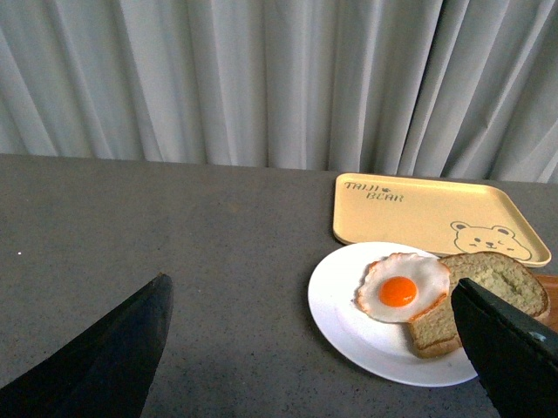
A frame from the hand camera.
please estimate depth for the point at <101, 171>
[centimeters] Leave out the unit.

72.1

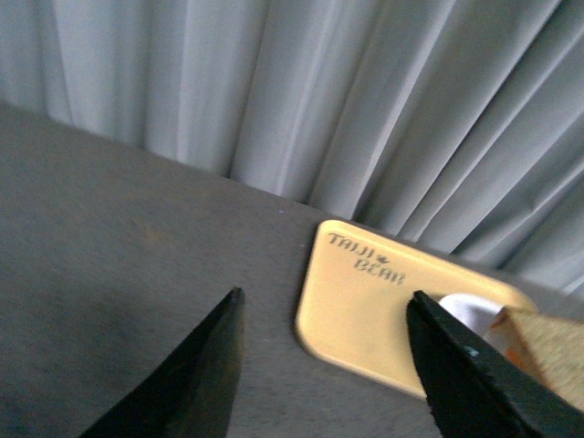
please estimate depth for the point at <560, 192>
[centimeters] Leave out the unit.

49.3

